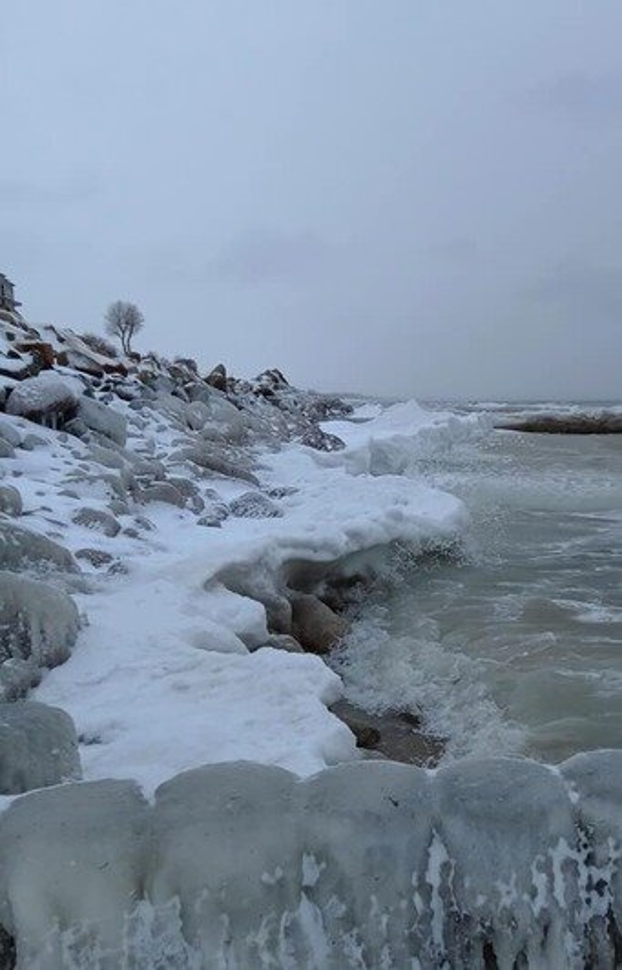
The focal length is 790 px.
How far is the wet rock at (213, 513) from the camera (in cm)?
776.2
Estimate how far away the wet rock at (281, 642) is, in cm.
524.6
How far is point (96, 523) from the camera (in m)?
6.133
